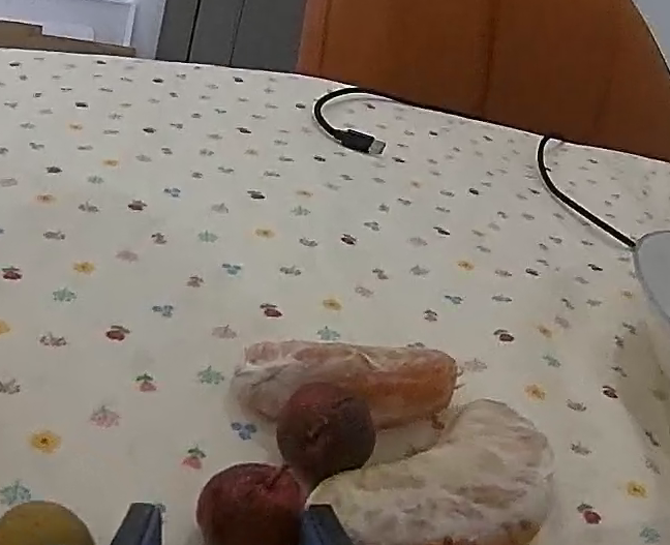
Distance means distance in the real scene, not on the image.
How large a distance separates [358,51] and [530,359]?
0.359 m

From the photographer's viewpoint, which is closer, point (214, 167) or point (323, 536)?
point (323, 536)

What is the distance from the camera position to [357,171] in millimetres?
398

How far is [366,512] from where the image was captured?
165 mm

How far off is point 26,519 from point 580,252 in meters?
0.327

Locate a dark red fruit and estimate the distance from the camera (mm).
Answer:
(327, 427), 192 mm

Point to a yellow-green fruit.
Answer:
[27,536]

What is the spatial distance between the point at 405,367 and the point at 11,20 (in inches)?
61.28

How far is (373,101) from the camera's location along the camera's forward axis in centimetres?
52.0

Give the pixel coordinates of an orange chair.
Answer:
(492, 24)

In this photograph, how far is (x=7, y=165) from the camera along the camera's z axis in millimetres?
308

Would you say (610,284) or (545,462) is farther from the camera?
(610,284)

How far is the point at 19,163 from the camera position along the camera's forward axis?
31.3cm

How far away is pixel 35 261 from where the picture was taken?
0.251 metres

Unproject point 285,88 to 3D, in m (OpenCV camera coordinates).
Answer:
(-0.030, -0.121, 0.497)

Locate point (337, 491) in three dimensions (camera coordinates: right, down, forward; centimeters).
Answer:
(0.1, 5.0, 17.1)

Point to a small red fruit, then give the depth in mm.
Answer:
(249,515), 160 mm

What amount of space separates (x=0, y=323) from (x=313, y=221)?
151 mm

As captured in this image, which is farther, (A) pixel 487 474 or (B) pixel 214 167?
(B) pixel 214 167

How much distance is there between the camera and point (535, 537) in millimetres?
198

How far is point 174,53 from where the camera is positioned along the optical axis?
1.626m

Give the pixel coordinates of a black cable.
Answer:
(592, 217)
